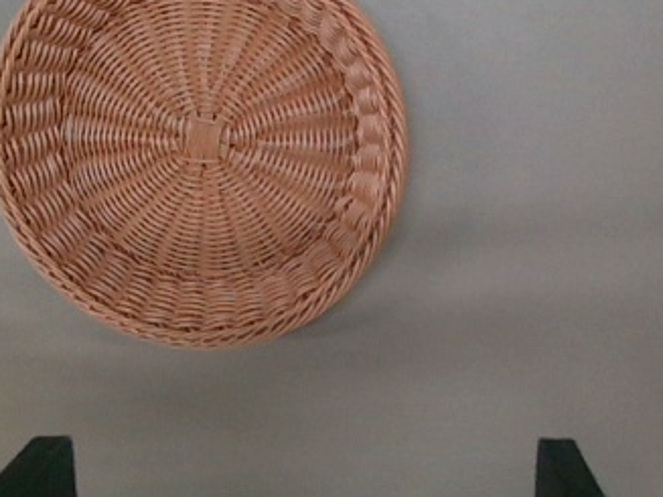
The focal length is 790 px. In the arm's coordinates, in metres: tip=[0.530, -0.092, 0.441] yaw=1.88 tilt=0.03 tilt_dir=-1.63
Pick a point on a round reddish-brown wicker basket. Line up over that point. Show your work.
Round reddish-brown wicker basket: pixel (197, 130)
Spot straight below the gripper: (364, 184)
Error right in the picture ≈ -0.123 m
Error up in the picture ≈ 0.037 m
Picture right, in the arm's axes = (cos(yaw), sin(yaw)) = (cos(1.88), sin(1.88)) = (-0.304, 0.953)
Picture up, in the arm's axes = (-sin(yaw), cos(yaw)) = (-0.953, -0.304)
Move = error right · picture right + error up · picture up = -0.123 · (-0.304, 0.953) + 0.037 · (-0.953, -0.304) = (0.002, -0.128) m
Goal = tip + move = (0.530, -0.092) + (0.002, -0.128) = (0.532, -0.220) m
Length of the move = √(0.002² + (-0.128)²) = 0.128 m
Lined up already (within 0.02 m)? 0.128 ≥ 0.02, so no
